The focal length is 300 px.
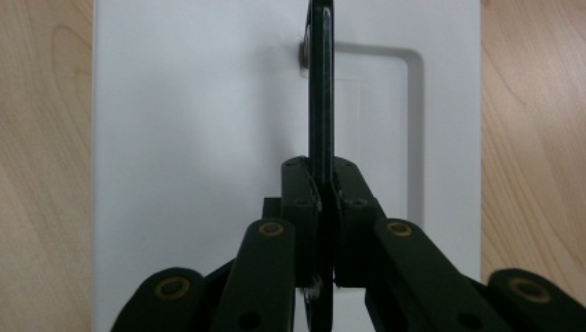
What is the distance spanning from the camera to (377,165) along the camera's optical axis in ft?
0.550

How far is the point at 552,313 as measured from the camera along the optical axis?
0.051 m

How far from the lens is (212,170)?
15.1 centimetres

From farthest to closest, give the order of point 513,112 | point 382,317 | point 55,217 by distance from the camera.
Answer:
point 513,112
point 55,217
point 382,317

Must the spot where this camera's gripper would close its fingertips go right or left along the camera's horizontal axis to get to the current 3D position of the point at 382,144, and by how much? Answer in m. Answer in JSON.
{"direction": "right", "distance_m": 0.041}

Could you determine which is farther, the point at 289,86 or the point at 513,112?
the point at 513,112

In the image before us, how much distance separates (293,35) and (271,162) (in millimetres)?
68

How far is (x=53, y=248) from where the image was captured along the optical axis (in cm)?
13.9

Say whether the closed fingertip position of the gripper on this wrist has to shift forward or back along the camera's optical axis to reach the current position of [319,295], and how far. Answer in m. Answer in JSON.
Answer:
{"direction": "back", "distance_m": 0.028}

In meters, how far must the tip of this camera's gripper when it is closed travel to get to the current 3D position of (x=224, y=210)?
0.061

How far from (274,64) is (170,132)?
63 millimetres

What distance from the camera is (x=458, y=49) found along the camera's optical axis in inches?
6.93

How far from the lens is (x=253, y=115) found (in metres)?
0.155

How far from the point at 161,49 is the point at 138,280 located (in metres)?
0.113

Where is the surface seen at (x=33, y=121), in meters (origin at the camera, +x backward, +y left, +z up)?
(-0.137, 0.119, 0.021)

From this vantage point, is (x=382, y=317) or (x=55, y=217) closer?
(x=382, y=317)

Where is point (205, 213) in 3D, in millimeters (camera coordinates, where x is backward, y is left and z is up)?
(-151, 44, -24)

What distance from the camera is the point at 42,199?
138mm

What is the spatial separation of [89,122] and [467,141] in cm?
20.4

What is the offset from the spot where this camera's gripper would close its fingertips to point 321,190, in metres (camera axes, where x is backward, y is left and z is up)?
(0.022, 0.000, -0.001)

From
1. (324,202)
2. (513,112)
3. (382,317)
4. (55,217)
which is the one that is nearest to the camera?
(382,317)

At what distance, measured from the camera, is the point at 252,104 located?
15.5 cm

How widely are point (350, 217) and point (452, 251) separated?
13.4 cm

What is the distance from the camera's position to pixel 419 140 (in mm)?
172

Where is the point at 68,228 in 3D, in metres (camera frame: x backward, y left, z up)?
(-0.140, 0.105, -0.030)

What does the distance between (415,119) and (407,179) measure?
0.113 feet

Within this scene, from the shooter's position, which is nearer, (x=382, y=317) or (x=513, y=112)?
(x=382, y=317)
